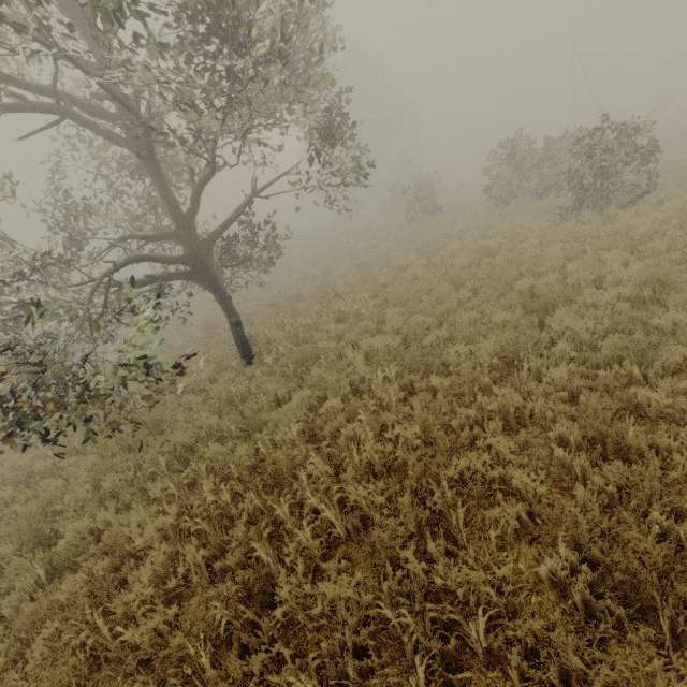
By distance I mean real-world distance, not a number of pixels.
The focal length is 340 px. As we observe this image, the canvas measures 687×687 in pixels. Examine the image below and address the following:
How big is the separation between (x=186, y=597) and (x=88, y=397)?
141 inches

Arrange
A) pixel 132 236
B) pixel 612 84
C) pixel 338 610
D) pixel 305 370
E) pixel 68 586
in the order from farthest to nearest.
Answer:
pixel 612 84 > pixel 132 236 > pixel 305 370 > pixel 68 586 > pixel 338 610

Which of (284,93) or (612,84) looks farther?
(612,84)

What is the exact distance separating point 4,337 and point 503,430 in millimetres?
8020

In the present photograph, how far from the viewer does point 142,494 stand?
5.79 meters

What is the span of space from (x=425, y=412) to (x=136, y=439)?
23.4ft

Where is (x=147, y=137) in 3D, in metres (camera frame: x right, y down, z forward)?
(-4.37, -4.59, 7.66)

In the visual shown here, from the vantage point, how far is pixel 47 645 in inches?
157

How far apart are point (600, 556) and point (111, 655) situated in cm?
501

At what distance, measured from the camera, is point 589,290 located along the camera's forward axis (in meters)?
7.17

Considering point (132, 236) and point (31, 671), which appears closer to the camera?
point (31, 671)

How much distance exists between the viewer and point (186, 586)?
14.8ft

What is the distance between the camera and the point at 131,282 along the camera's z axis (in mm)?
5723

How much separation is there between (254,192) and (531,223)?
10236mm

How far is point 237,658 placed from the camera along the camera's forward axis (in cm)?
335

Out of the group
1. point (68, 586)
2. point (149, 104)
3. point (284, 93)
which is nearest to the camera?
point (68, 586)

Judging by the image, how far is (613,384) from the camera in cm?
457

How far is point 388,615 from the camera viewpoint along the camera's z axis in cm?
302

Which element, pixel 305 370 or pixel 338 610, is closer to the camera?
pixel 338 610

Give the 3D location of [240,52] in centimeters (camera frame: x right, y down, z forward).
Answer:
(-175, -497, 586)

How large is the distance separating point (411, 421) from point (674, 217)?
10.00 metres

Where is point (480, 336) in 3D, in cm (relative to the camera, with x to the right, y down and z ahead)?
(281, -14, 705)
